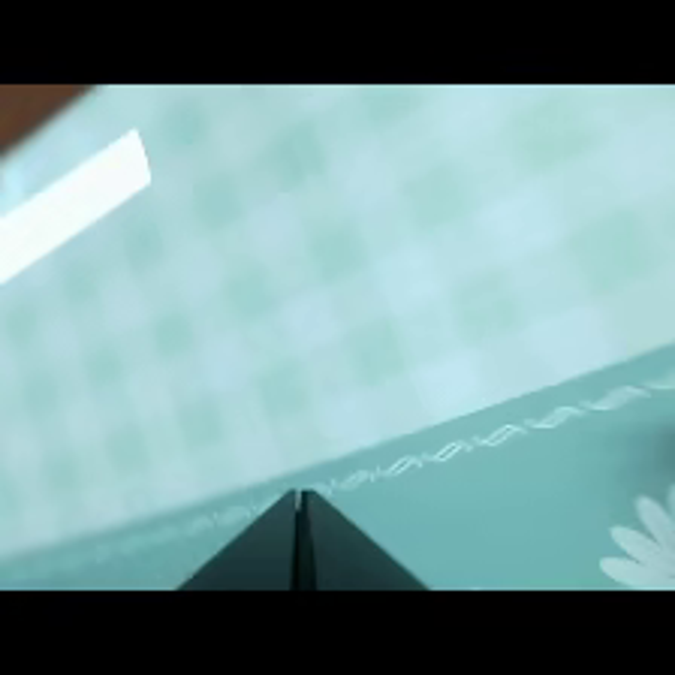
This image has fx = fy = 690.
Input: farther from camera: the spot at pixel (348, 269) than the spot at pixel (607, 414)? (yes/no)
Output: yes
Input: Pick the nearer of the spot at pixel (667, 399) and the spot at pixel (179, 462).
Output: the spot at pixel (667, 399)
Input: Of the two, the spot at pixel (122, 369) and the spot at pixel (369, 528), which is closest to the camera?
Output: the spot at pixel (369, 528)
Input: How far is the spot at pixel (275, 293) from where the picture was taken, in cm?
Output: about 51.0 centimeters
